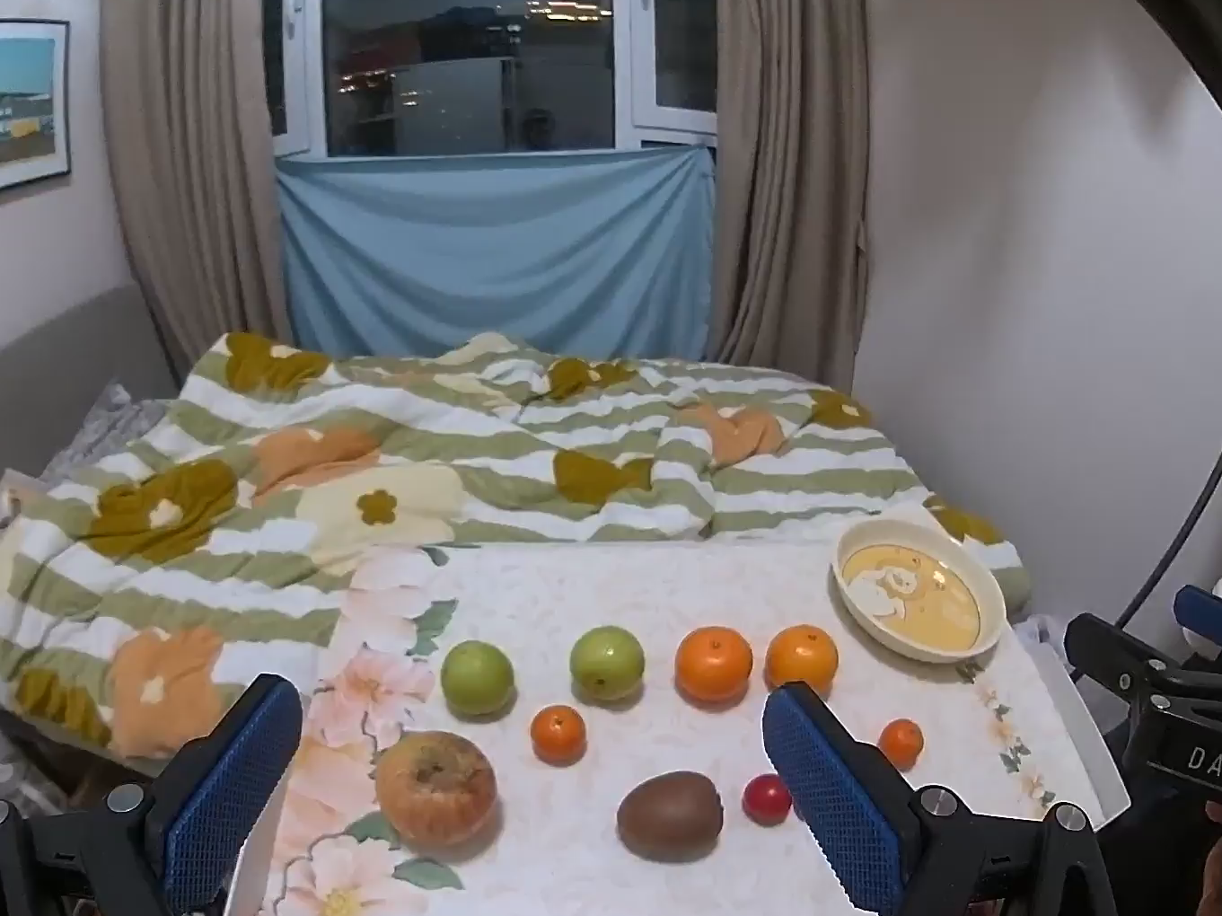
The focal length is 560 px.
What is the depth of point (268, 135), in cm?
106.3
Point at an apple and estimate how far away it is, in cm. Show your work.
Position in the image: (606, 661)
Opposite edges: (570, 664), (645, 664)
Span in the image = 645 - 570 = 75 px
Actual span ≈ 5.3 cm
Distance = focal length × actual span / span in the image = 560 × 5.3 / 75 = 39.6 cm
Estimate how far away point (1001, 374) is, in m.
0.797
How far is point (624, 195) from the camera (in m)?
1.385
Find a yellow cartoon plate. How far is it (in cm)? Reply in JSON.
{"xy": [909, 584], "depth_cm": 46.3}
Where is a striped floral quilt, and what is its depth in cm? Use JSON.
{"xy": [191, 563], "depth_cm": 80.6}
